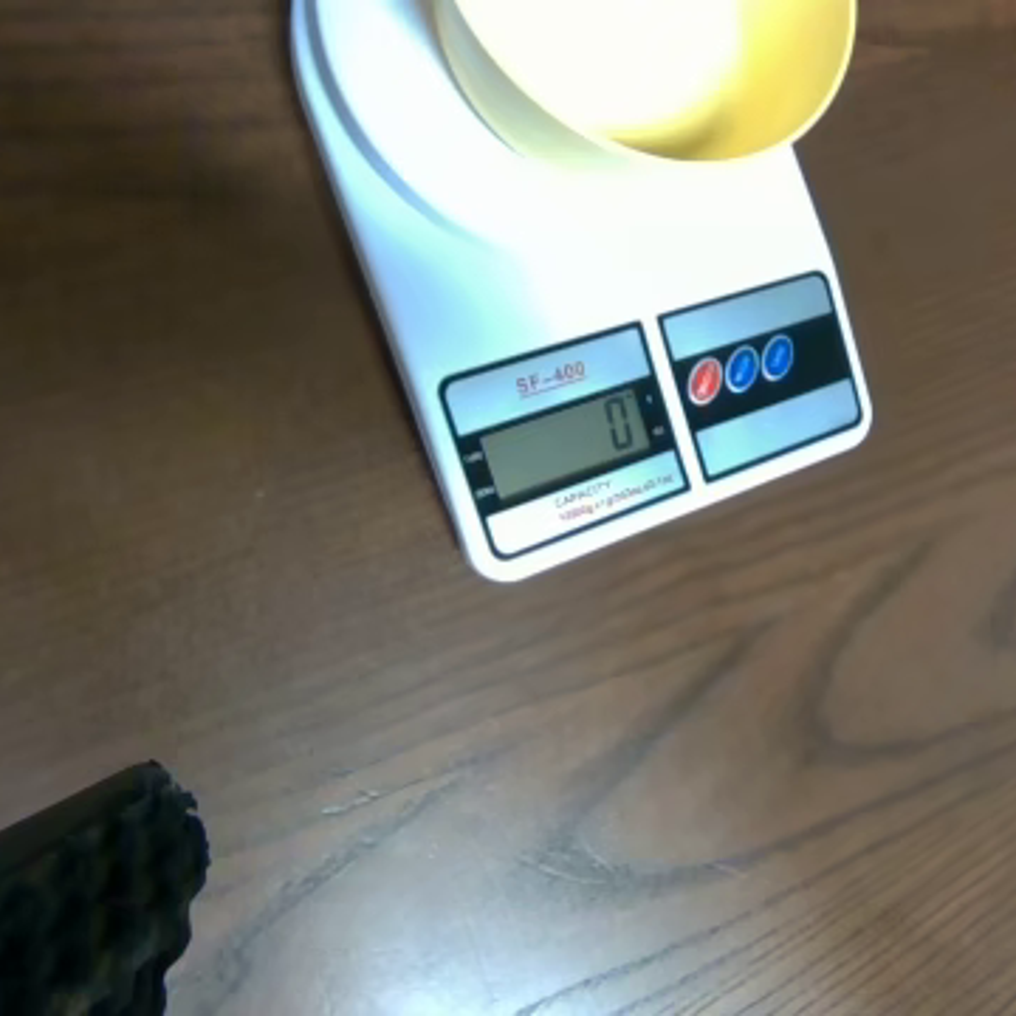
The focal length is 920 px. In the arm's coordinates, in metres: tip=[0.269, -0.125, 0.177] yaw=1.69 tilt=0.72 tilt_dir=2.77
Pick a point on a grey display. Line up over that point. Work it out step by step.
Grey display: pixel (588, 436)
Spot straight below the gripper: (385, 718)
Gap right in the image ≈ 0.052 m
Gap up in the image ≈ 0.084 m
Image right, in the arm's axes = (cos(yaw), sin(yaw)) = (cos(1.69), sin(1.69)) = (-0.119, 0.993)
Image up, in the arm's axes = (-sin(yaw), cos(yaw)) = (-0.993, -0.119)
Move = gap right × image right + gap up × image up = 0.052 × (-0.119, 0.993) + 0.084 × (-0.993, -0.119) = (-0.090, 0.042) m
New position = tip + move = (0.269, -0.125) + (-0.090, 0.042) = (0.179, -0.083) m
Length of the move = √((-0.090)² + 0.042²) = 0.099 m
Lined up before the move (within 0.02 m)? 0.099 ≥ 0.02, so no
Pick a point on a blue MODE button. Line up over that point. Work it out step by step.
Blue MODE button: pixel (777, 354)
Spot straight below the gripper: (385, 718)
Gap right in the image ≈ 0.118 m
Gap up in the image ≈ 0.118 m
Image right, in the arm's axes = (cos(yaw), sin(yaw)) = (cos(1.69), sin(1.69)) = (-0.119, 0.993)
Image up, in the arm's axes = (-sin(yaw), cos(yaw)) = (-0.993, -0.119)
Move = gap right × image right + gap up × image up = 0.118 × (-0.119, 0.993) + 0.118 × (-0.993, -0.119) = (-0.131, 0.103) m
New position = tip + move = (0.269, -0.125) + (-0.131, 0.103) = (0.138, -0.022) m
Length of the move = √((-0.131)² + 0.103²) = 0.167 m
Lined up before the move (within 0.02 m)? 0.167 ≥ 0.02, so no
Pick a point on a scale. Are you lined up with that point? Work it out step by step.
Scale: pixel (608, 297)
Spot straight below the gripper: (385, 718)
Gap right in the image ≈ 0.056 m
Gap up in the image ≈ 0.126 m
Image right, in the arm's axes = (cos(yaw), sin(yaw)) = (cos(1.69), sin(1.69)) = (-0.119, 0.993)
Image up, in the arm's axes = (-sin(yaw), cos(yaw)) = (-0.993, -0.119)
Move = gap right × image right + gap up × image up = 0.056 × (-0.119, 0.993) + 0.126 × (-0.993, -0.119) = (-0.132, 0.041) m
New position = tip + move = (0.269, -0.125) + (-0.132, 0.041) = (0.137, -0.084) m
Length of the move = √((-0.132)² + 0.041²) = 0.138 m
Lined up (within 0.02 m)? 0.138 ≥ 0.02, so no
